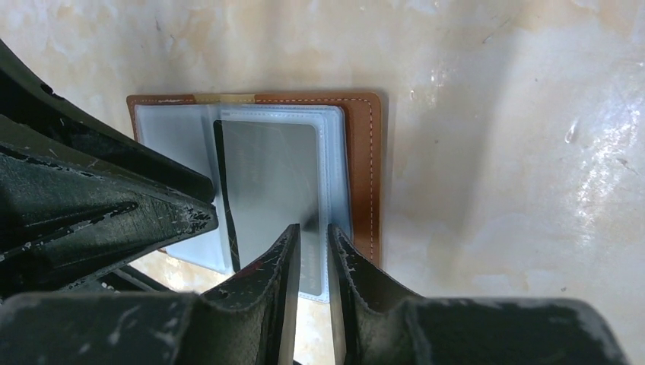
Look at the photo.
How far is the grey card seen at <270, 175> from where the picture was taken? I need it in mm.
155 millimetres
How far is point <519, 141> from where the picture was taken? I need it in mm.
111 millimetres
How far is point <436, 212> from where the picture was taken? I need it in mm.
132 millimetres
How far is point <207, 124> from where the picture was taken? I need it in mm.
166 millimetres
